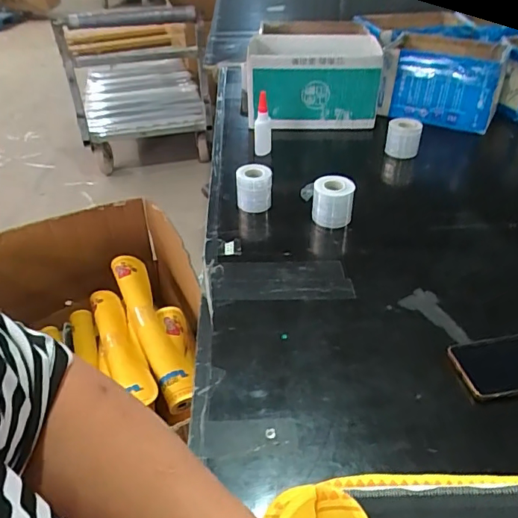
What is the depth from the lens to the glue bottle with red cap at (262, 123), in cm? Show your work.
Edges: (262, 90), (262, 156)
True span parallel to the image plane: about 13.5 cm
Span in pixels = 156 - 90 = 66 px
Focal length: about 490 px
Depth = focal length * true span / span in pixels = 490 * 13.5 / 66 = 100.2 cm
